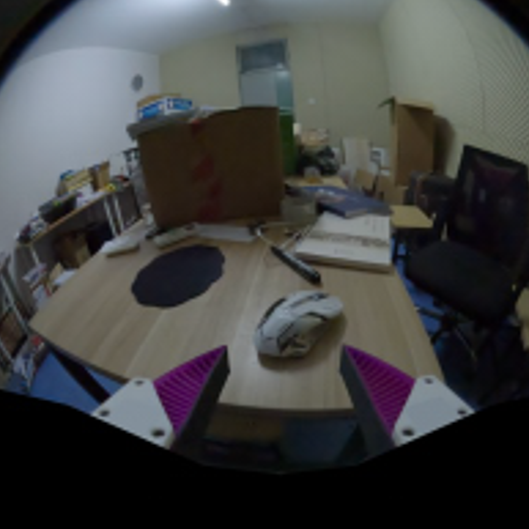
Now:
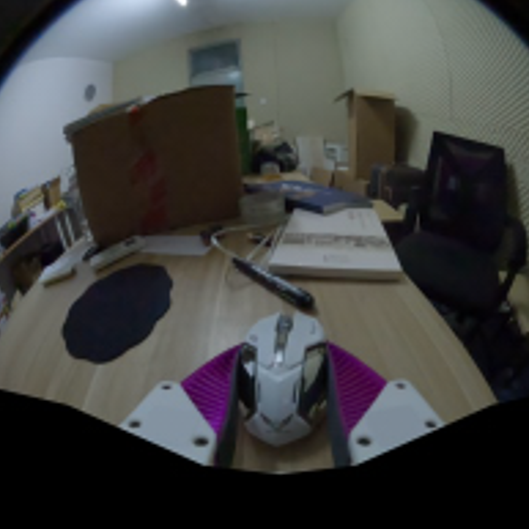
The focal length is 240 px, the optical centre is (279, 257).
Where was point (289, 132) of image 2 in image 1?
[335, 134]
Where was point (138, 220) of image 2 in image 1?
[196, 211]
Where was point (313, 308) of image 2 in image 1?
[320, 283]
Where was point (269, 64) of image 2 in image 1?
[317, 65]
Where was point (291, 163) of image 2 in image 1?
[332, 167]
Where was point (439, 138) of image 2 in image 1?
[469, 151]
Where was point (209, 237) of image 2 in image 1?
[254, 228]
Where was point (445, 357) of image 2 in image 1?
[404, 327]
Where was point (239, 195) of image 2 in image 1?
[281, 198]
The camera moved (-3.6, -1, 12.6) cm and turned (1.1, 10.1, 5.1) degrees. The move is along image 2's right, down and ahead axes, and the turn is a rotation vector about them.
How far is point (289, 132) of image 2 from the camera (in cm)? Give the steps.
Match in image 1: (335, 134)
Lens distortion: too large to triangulate
Depth ≈ 326.6 cm
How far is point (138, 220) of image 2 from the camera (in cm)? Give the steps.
Match in image 1: (196, 211)
Lens distortion: too large to triangulate
Depth ≈ 49.0 cm
